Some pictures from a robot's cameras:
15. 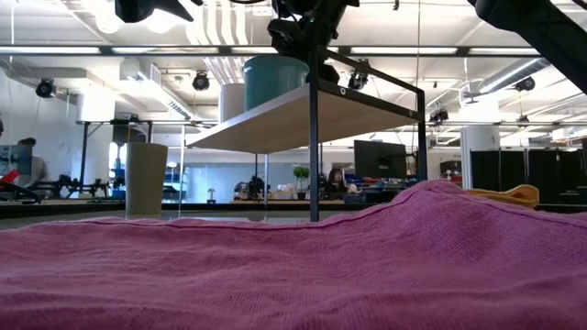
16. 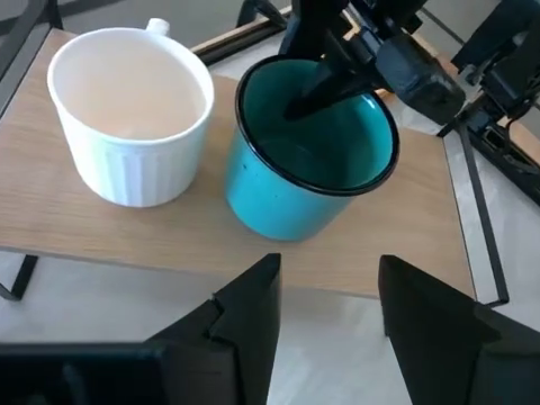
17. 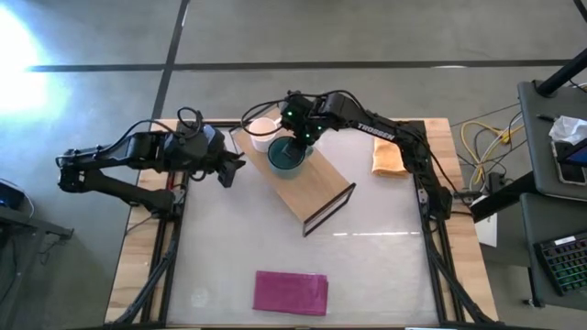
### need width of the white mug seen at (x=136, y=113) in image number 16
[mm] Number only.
86

